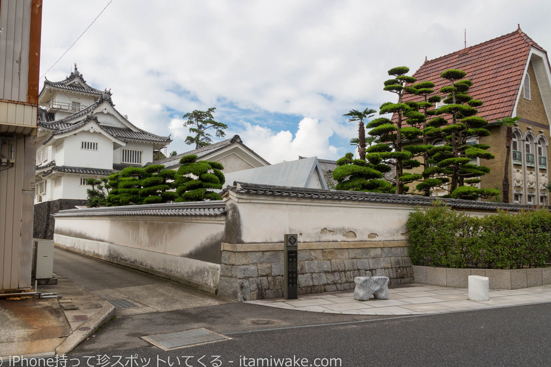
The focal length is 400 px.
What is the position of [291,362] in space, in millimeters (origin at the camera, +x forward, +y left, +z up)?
(5054, -206, -2256)

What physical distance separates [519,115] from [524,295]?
17.5 m

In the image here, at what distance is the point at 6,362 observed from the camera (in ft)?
16.1

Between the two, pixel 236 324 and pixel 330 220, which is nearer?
pixel 236 324

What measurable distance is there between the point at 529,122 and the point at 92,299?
26522mm

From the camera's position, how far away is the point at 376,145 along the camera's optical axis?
19.0m

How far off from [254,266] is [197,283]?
6.96 ft

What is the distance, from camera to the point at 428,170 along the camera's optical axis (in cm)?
1993

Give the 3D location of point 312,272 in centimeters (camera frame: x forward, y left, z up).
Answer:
(1036, -96, -231)

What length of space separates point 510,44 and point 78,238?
29078mm

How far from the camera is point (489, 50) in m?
27.2

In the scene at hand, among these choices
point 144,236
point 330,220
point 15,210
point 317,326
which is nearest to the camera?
point 317,326

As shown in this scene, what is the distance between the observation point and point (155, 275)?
512 inches

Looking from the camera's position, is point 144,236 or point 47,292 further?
point 144,236

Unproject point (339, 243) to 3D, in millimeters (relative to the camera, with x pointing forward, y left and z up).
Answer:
(11054, -1760, -1648)

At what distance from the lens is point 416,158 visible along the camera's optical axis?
28.3 metres

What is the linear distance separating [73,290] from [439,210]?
10439 mm

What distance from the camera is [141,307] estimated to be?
27.8 ft

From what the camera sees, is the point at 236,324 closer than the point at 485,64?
Yes

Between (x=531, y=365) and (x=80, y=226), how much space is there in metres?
22.8

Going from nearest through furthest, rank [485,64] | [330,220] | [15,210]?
[15,210] → [330,220] → [485,64]

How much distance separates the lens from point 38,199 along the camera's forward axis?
118ft

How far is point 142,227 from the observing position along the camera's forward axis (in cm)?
1469
